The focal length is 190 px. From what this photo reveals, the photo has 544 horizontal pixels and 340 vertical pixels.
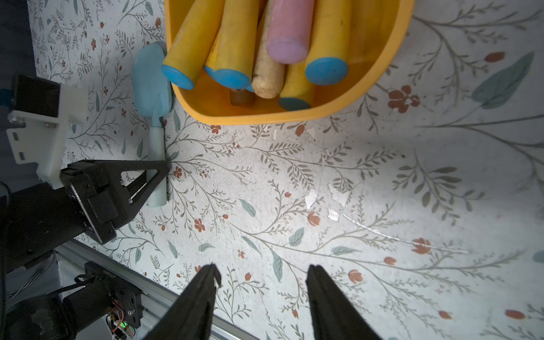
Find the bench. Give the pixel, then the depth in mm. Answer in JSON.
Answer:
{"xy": [353, 176], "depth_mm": 164}

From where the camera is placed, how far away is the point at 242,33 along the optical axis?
13.3 centimetres

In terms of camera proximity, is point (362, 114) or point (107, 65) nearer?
point (362, 114)

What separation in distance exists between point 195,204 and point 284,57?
0.677 feet

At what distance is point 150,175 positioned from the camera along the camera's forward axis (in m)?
0.253

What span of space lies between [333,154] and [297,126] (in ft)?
0.136

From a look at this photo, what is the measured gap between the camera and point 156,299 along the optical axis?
1.074 feet

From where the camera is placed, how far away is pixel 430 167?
0.458 ft

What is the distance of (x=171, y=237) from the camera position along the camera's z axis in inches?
11.34

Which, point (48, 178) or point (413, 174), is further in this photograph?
point (48, 178)

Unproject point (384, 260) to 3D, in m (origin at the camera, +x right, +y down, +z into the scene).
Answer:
(0.101, 0.073, 0.160)

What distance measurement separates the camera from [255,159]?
0.679 ft

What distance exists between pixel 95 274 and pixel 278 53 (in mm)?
545

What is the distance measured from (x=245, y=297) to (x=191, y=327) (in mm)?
195

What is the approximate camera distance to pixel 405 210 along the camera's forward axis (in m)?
0.150

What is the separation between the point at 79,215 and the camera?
0.641 ft

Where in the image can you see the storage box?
(265, 119)

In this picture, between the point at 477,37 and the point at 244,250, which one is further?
the point at 244,250

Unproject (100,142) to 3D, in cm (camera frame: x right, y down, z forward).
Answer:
(-30.7, -4.2, 36.1)
